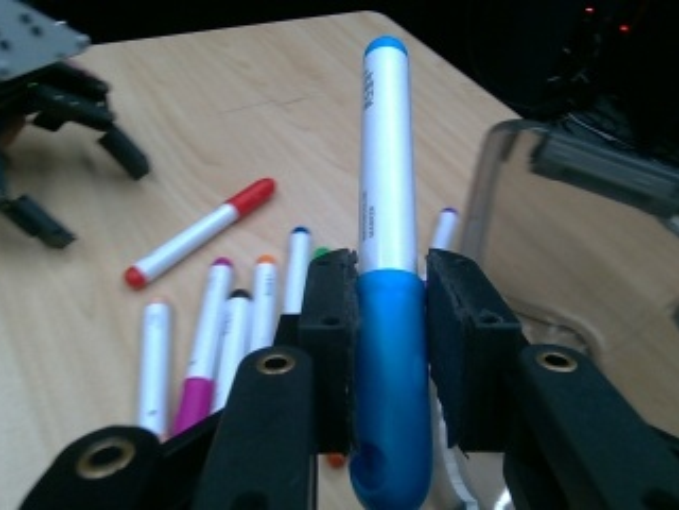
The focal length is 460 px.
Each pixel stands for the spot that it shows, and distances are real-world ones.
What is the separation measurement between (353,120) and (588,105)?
1.828 metres

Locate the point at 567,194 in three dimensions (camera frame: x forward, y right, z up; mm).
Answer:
(288, 145, 38)

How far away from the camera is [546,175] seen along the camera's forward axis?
0.282 meters

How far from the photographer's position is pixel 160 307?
28.3 centimetres

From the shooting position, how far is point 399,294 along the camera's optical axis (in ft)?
0.306

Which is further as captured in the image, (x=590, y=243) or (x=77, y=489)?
(x=590, y=243)

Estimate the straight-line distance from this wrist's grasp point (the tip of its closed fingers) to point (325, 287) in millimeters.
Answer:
31

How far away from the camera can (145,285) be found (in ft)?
1.004

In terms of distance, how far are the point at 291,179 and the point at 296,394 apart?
0.346 meters

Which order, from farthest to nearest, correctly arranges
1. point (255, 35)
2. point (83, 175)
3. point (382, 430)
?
point (255, 35), point (83, 175), point (382, 430)

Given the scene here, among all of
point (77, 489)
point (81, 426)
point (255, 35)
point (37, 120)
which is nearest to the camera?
point (77, 489)

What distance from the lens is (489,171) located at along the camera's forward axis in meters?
0.230

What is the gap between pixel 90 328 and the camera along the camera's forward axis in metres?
0.281

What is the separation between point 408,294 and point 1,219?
33.7 centimetres

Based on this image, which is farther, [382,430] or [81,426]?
[81,426]

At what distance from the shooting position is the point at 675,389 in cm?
31.3

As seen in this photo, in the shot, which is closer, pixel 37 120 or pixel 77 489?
pixel 77 489

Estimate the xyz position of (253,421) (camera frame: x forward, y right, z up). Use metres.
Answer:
(0.056, -0.010, -0.020)

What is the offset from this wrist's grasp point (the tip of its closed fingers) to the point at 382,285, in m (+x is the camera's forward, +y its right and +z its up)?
(-0.018, -0.003, 0.000)

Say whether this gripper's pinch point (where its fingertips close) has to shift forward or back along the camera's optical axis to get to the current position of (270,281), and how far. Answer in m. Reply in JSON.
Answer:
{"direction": "forward", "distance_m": 0.195}

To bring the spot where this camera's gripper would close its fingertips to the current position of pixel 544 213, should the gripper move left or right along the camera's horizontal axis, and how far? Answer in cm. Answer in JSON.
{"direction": "right", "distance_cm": 12.6}

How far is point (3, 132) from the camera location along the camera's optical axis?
12.19 inches

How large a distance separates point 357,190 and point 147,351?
215 millimetres

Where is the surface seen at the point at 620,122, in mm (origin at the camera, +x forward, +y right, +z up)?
(1824, 1136, 537)

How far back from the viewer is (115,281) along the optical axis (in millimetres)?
305

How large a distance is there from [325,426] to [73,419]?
230mm

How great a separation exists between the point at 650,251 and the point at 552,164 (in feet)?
0.301
